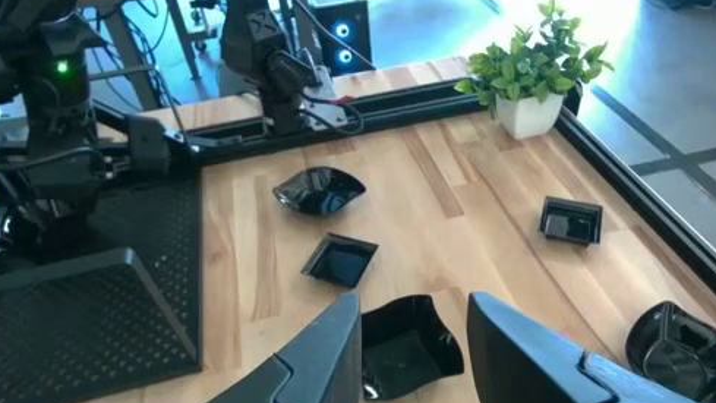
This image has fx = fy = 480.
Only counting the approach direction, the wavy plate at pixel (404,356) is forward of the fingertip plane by 26.5 cm.
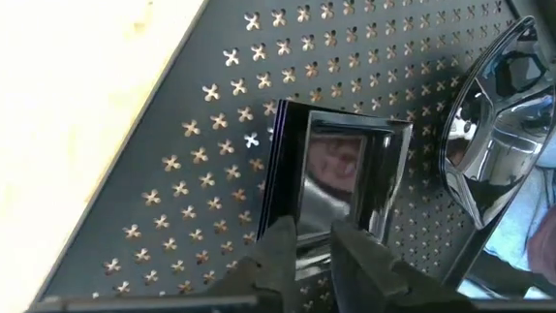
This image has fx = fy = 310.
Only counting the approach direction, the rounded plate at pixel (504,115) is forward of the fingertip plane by 7.4 cm.
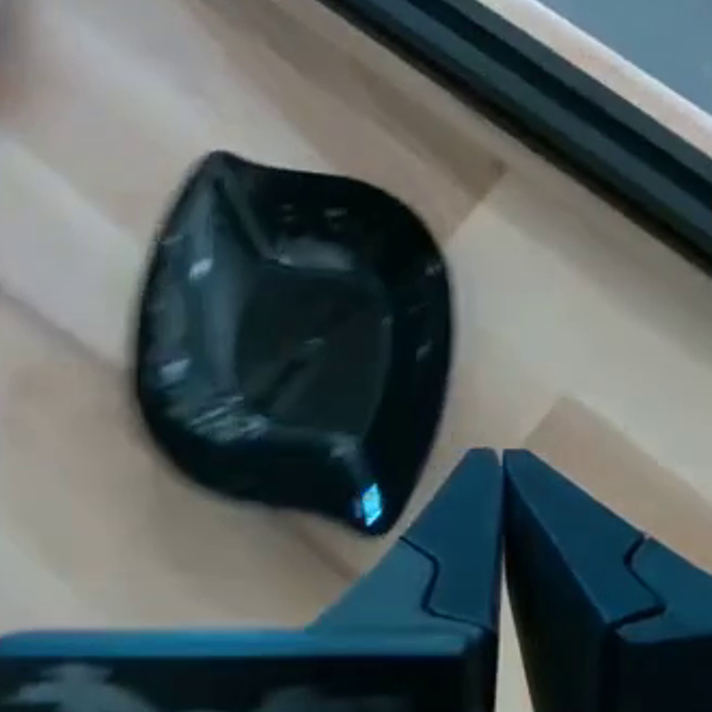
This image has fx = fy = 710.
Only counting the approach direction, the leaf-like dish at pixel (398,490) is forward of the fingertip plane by 5.6 cm.
